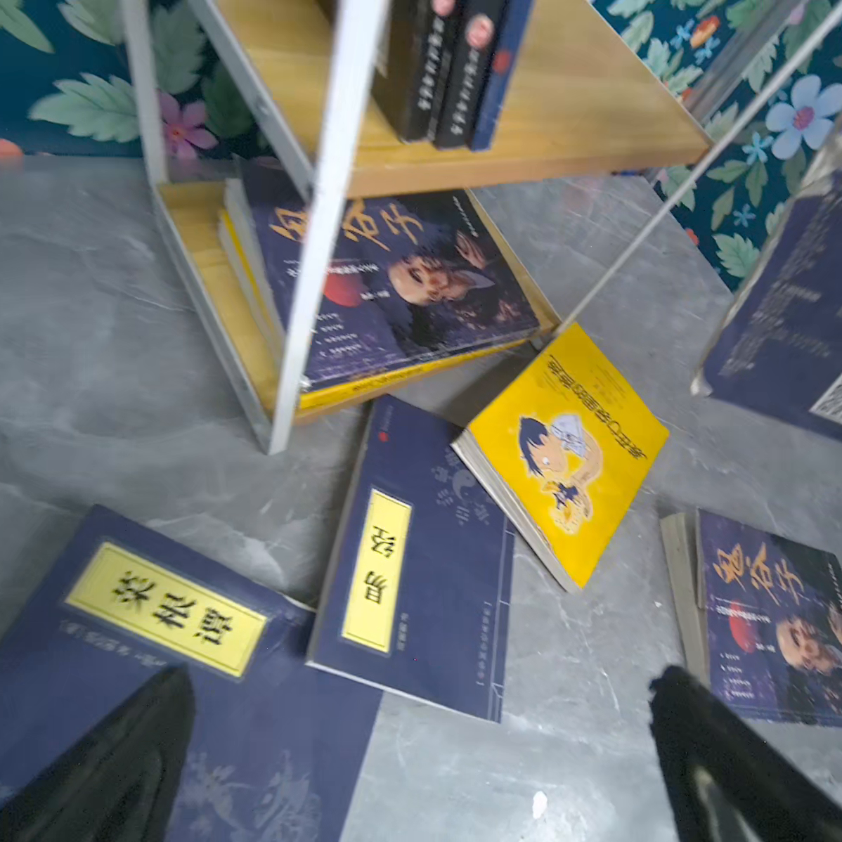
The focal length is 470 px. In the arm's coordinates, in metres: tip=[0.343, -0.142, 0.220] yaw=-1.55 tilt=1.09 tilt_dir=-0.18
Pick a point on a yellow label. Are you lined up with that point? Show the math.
Yellow label: pixel (126, 591)
Going straight down, the gripper lands at: (290, 741)
Offset right in the picture: about -0.092 m
Offset up in the picture: about 0.061 m
Picture right, in the arm's axes = (cos(yaw), sin(yaw)) = (cos(-1.55), sin(-1.55)) = (0.021, -1.000)
Picture up, in the arm's axes = (-sin(yaw), cos(yaw)) = (1.000, 0.021)
Move = offset right * picture right + offset up * picture up = -0.092 * (0.021, -1.000) + 0.061 * (1.000, 0.021) = (0.059, 0.093) m
Target = tip + move = (0.343, -0.142) + (0.059, 0.093) = (0.402, -0.049) m
Length of the move = sqrt(0.059^2 + 0.093^2) = 0.110 m
Lined up (within 0.02 m)? 0.110 >= 0.02, so no
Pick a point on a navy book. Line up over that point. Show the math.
Navy book: pixel (412, 615)
Going straight down, the gripper lands at: (290, 741)
Offset right in the picture: about 0.064 m
Offset up in the picture: about 0.062 m
Picture right, in the arm's axes = (cos(yaw), sin(yaw)) = (cos(-1.55), sin(-1.55)) = (0.021, -1.000)
Picture up, in the arm's axes = (-sin(yaw), cos(yaw)) = (1.000, 0.021)
Move = offset right * picture right + offset up * picture up = 0.064 * (0.021, -1.000) + 0.062 * (1.000, 0.021) = (0.063, -0.063) m
Target = tip + move = (0.343, -0.142) + (0.063, -0.063) = (0.406, -0.205) m
Length of the move = sqrt(0.063^2 + (-0.063)^2) = 0.089 m
Lined up before moving (within 0.02 m)? 0.089 >= 0.02, so no
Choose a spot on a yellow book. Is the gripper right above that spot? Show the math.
Yellow book: pixel (562, 445)
Going straight down, the gripper lands at: (290, 741)
Offset right in the picture: about 0.194 m
Offset up in the picture: about 0.197 m
Picture right, in the arm's axes = (cos(yaw), sin(yaw)) = (cos(-1.55), sin(-1.55)) = (0.021, -1.000)
Picture up, in the arm's axes = (-sin(yaw), cos(yaw)) = (1.000, 0.021)
Move = offset right * picture right + offset up * picture up = 0.194 * (0.021, -1.000) + 0.197 * (1.000, 0.021) = (0.201, -0.190) m
Target = tip + move = (0.343, -0.142) + (0.201, -0.190) = (0.544, -0.332) m
Length of the move = sqrt(0.201^2 + (-0.190)^2) = 0.277 m
Lined up (within 0.02 m)? 0.277 >= 0.02, so no
